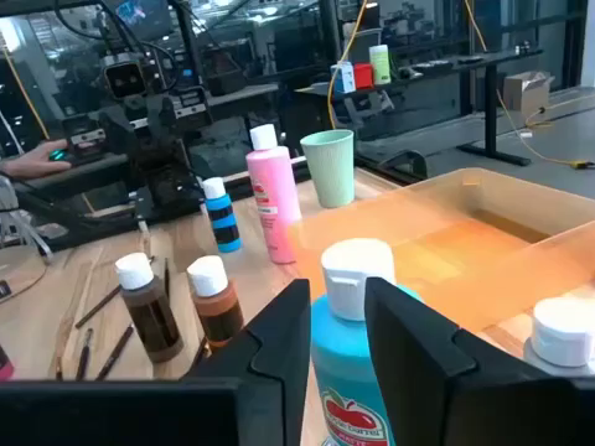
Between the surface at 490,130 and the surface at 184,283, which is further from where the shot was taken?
I'd go with the surface at 490,130.
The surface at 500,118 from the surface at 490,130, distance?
Best guess: 0.94 m.
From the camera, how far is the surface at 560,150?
Maybe 3.01 m.
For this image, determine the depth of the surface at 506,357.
0.06 m or so.
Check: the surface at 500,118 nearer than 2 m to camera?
No
